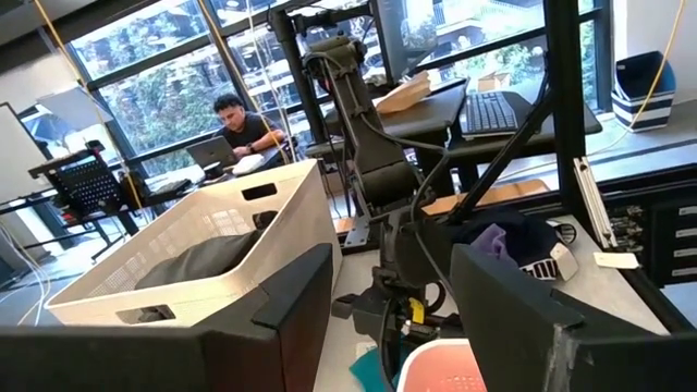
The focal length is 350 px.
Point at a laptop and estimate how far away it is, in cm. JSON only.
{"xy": [211, 151], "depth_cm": 233.7}
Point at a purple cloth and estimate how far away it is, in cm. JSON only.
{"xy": [490, 243], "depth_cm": 52.8}
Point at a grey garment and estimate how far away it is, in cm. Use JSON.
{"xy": [211, 257], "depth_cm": 43.9}
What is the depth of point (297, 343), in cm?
7.0
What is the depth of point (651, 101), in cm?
250.6
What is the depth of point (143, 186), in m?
2.25
